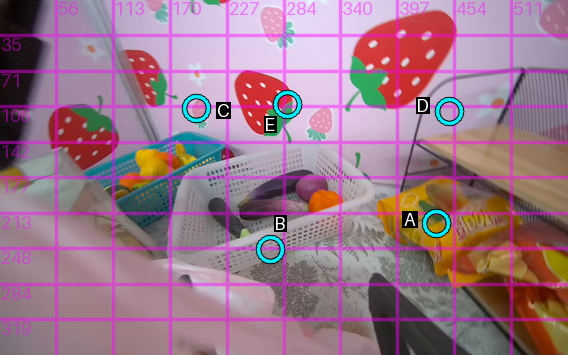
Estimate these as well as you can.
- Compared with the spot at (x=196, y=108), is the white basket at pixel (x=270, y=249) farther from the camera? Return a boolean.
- False
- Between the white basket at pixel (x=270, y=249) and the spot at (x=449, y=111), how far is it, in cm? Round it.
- 45 cm
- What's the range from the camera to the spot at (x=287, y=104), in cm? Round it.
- I'd say 55 cm.
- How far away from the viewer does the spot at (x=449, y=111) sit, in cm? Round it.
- About 42 cm.
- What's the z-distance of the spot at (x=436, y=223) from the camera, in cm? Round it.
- Its depth is about 29 cm.
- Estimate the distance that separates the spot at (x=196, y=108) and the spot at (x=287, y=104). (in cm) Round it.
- ~32 cm
